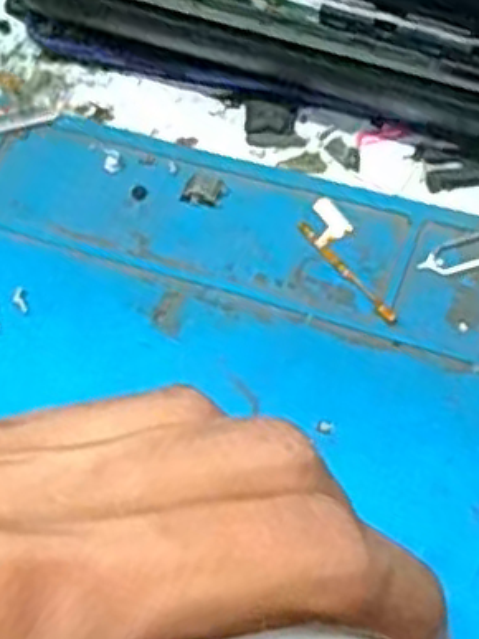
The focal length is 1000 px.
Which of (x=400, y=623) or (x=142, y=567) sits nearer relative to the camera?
(x=142, y=567)

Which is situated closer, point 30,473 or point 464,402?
point 30,473

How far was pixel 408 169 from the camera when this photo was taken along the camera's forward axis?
0.224m

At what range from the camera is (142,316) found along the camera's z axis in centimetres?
21.7

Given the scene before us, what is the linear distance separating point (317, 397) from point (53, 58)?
0.119m

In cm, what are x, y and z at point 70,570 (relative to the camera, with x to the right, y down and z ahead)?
(-1.9, 2.8, 11.7)

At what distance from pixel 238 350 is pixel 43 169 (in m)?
0.069

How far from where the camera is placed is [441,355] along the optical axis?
20.1 cm

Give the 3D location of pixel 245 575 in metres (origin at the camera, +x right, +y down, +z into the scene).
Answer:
(0.001, 0.031, 0.125)

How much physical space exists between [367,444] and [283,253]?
48mm

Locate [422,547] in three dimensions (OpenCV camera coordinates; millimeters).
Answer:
(34, 42, 184)

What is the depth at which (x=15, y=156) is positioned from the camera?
244mm

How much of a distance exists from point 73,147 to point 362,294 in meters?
0.081

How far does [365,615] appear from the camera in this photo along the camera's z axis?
138 mm

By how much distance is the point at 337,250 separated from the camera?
216 mm

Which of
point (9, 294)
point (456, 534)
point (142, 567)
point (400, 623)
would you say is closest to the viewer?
point (142, 567)

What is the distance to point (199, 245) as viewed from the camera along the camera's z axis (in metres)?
0.224

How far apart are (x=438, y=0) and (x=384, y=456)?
0.288 feet

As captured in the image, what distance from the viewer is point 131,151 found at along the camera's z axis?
0.239 metres

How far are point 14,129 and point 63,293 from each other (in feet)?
0.163

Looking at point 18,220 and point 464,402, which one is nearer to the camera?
point 464,402

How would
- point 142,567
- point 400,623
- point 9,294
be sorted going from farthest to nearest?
point 9,294 → point 400,623 → point 142,567

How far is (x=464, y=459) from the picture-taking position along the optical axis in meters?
0.190
